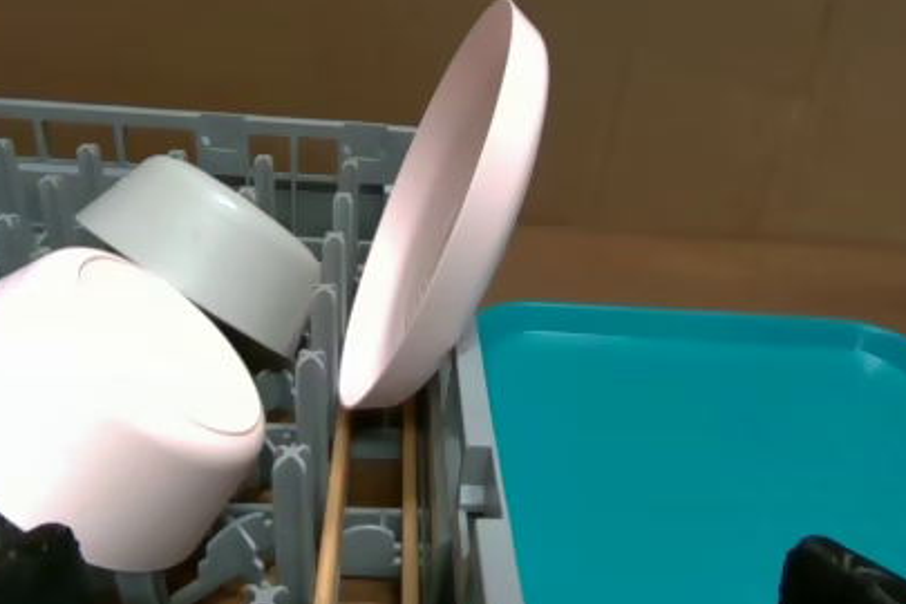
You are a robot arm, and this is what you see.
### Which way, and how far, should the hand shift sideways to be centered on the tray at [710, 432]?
right 147 mm

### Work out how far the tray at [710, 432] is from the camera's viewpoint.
391 mm

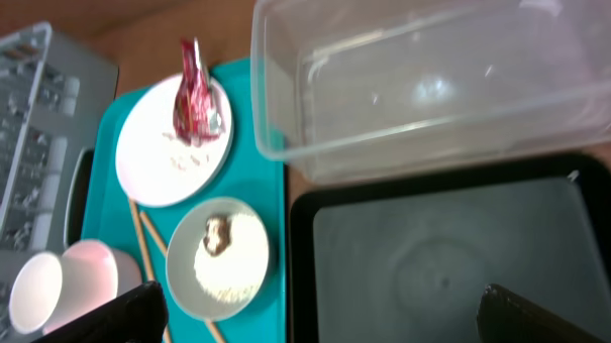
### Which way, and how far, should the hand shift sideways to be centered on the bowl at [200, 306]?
left 123 mm

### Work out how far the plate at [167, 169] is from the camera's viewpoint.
435 mm

